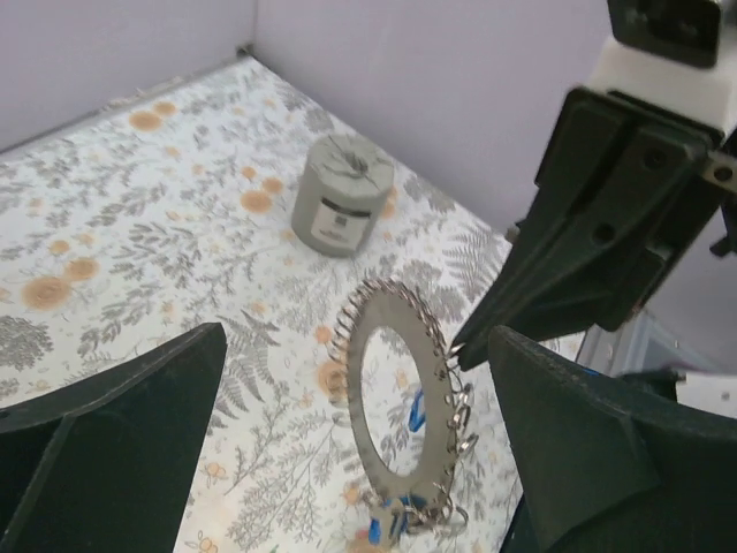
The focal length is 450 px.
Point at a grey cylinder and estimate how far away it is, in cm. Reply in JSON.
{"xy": [347, 183], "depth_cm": 51.3}
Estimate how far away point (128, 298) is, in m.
0.482
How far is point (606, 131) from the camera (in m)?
0.180
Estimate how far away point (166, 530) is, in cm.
10.7
